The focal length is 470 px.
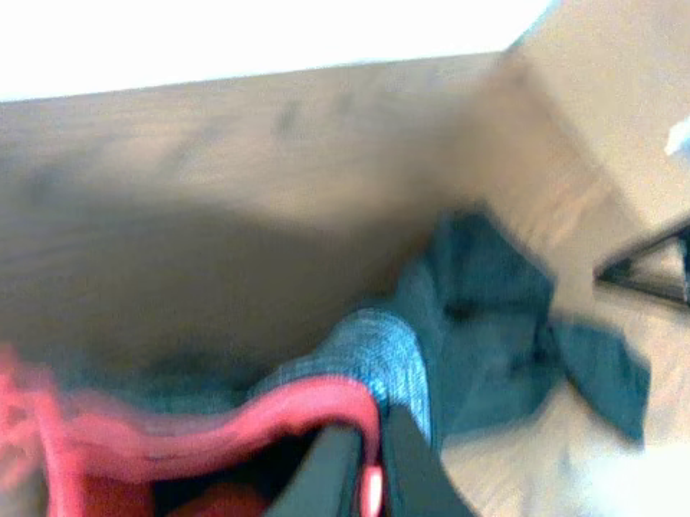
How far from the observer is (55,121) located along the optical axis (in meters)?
0.39

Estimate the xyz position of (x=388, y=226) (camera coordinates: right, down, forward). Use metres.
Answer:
(0.049, -0.035, 0.511)

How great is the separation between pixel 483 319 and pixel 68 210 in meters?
0.39

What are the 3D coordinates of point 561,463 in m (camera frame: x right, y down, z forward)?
(0.228, 0.215, 0.477)

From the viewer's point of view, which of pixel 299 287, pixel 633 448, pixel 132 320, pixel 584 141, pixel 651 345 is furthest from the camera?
pixel 584 141

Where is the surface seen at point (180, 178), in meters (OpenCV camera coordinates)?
(-0.146, -0.071, 0.423)

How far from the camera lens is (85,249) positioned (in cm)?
36.1

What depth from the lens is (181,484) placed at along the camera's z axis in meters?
0.31

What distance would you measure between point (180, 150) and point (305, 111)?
157 mm

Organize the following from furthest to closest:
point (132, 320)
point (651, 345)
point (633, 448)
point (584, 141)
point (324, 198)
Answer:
point (584, 141) > point (651, 345) > point (633, 448) > point (324, 198) > point (132, 320)

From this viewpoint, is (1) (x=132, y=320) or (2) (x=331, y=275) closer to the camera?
(1) (x=132, y=320)

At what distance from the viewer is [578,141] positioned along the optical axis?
2.632 feet

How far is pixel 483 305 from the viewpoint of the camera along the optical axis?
19.52 inches

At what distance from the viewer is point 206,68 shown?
1.609ft

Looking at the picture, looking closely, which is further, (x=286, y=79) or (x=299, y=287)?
(x=286, y=79)

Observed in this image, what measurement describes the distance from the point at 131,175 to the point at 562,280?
526 mm

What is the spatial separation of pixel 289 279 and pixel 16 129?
247 millimetres

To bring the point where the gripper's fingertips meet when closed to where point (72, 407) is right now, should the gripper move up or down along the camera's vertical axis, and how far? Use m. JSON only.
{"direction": "down", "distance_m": 0.062}

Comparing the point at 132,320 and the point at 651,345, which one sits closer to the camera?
the point at 132,320

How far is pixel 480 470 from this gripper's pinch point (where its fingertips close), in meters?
0.39

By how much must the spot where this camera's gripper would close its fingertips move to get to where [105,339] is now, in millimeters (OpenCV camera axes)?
(-174, 24, 245)

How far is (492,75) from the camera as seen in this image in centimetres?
76.2

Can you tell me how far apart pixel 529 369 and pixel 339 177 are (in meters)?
0.29

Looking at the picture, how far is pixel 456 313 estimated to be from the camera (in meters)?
0.48

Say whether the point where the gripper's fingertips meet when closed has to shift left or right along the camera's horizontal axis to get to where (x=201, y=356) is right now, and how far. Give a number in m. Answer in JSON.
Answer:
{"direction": "left", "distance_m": 0.113}

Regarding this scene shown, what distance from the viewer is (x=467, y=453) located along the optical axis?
0.43 metres

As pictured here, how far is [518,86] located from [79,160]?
685mm
